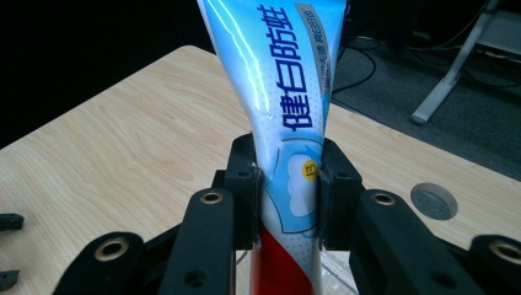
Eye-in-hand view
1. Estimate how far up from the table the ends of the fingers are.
approximately 20 cm
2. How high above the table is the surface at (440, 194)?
approximately 0 cm
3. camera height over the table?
approximately 29 cm
